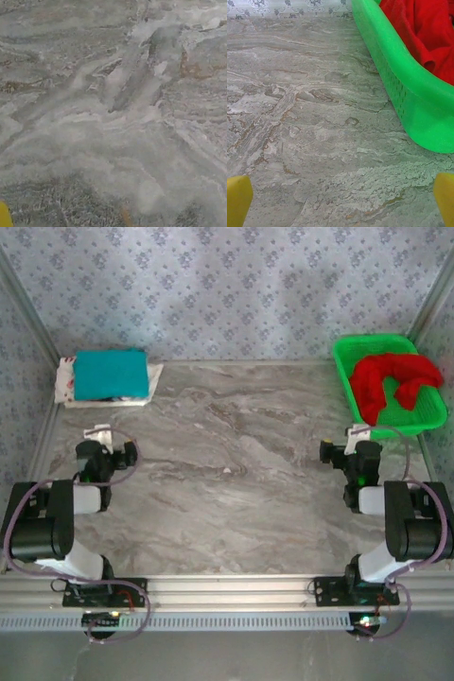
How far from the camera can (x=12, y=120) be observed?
203 millimetres

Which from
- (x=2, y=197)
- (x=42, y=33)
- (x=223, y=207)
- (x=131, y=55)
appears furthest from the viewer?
(x=42, y=33)

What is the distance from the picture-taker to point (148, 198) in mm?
166

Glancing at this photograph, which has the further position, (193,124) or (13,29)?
(13,29)

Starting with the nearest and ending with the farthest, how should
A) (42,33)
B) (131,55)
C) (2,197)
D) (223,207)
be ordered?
(223,207) < (2,197) < (131,55) < (42,33)

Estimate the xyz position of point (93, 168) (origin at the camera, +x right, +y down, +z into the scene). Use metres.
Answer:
(-0.009, 0.025, 0.180)

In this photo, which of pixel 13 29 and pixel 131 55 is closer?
pixel 131 55

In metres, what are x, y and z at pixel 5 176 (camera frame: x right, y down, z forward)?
(-0.049, 0.028, 0.185)

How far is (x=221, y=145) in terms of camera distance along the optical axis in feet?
0.57

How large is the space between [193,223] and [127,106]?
70 millimetres

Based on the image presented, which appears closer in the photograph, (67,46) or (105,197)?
(105,197)

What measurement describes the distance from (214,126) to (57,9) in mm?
134

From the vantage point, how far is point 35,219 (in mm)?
170

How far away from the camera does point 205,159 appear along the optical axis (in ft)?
0.56

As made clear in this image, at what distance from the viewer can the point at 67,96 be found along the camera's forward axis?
8.13 inches

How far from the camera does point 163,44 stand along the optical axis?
218 mm

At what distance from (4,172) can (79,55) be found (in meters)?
0.08

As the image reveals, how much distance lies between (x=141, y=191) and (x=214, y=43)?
0.329 ft

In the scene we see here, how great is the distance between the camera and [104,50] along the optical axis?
0.22m

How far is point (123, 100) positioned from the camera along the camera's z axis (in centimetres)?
19.9

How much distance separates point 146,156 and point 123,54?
69 millimetres

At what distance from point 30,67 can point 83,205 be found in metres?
0.09

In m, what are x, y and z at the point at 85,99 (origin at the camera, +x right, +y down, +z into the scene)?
(-0.014, -0.007, 0.203)
